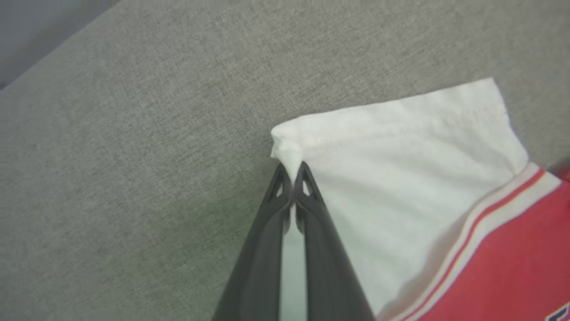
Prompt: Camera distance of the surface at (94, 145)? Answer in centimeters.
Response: ~11.1 cm

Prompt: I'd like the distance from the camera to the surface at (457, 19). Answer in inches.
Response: ~4.3 in

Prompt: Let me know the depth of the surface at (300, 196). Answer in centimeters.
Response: ~8.4 cm

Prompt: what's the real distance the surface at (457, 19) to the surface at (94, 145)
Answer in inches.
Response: ~7.9 in

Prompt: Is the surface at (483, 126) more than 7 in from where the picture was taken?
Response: no

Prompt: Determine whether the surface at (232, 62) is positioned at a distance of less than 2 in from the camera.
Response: no

